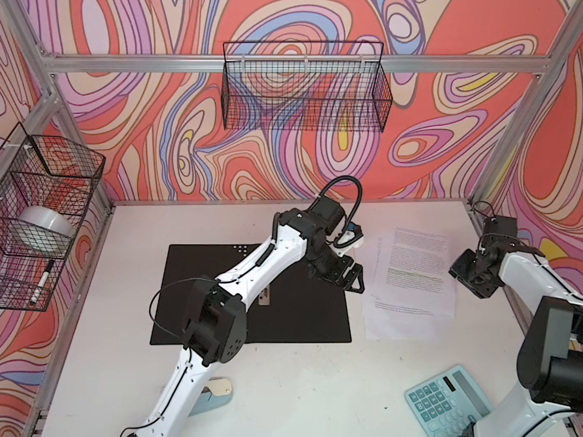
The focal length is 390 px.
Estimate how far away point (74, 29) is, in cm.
87.3
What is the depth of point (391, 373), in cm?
88.2
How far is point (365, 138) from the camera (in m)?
1.120
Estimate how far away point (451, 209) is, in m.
1.251
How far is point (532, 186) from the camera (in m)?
1.038
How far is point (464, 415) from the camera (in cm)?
80.8
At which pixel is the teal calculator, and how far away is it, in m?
(448, 404), 0.823 m
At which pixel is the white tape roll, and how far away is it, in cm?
(38, 221), 75.2 cm
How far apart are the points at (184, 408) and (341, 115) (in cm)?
81.7
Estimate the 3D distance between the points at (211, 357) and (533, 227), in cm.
89.6
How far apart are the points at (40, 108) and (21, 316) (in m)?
0.479
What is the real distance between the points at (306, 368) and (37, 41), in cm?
96.3
